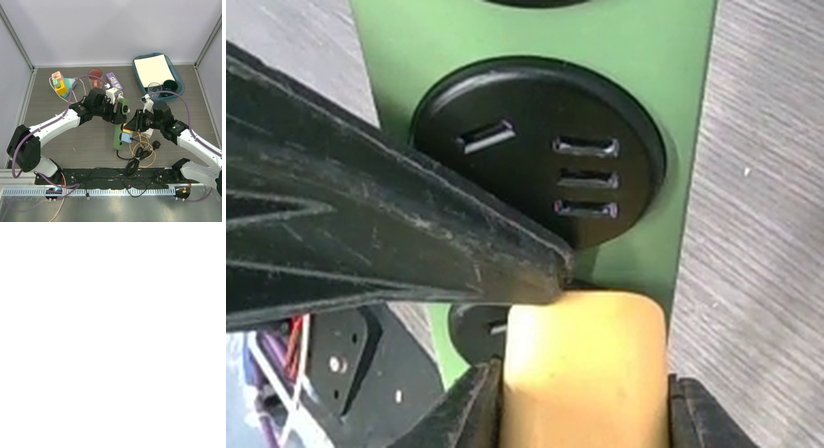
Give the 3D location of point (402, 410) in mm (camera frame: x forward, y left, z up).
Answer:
(453, 66, -101)

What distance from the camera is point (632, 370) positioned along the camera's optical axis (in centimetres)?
12.6

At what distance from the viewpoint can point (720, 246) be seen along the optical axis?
301 millimetres

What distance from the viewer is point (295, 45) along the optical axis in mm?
567

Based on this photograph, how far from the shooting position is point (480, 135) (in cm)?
11.7

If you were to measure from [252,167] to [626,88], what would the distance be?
0.049 meters

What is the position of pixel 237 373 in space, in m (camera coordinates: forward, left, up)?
(0.623, 0.208, -0.110)

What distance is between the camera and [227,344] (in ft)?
2.104

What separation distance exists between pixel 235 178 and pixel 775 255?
21.1 centimetres

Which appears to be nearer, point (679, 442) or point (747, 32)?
point (679, 442)

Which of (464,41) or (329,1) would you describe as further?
(329,1)

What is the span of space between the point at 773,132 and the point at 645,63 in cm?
19.1

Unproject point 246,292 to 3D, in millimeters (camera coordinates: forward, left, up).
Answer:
(138, 44, -11)

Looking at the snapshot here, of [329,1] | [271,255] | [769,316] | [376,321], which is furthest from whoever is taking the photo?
[329,1]

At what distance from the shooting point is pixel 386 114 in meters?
0.120

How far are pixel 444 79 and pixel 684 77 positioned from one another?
0.103ft

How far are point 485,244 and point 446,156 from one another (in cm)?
1.4

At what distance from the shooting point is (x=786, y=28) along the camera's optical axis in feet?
0.931

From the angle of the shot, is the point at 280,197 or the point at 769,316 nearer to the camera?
the point at 280,197

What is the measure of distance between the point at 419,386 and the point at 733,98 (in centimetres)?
23.5

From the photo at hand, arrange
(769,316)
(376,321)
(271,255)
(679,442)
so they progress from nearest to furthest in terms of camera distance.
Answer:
(679,442)
(271,255)
(769,316)
(376,321)

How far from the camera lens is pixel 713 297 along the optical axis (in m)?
0.302

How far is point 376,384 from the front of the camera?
475 mm
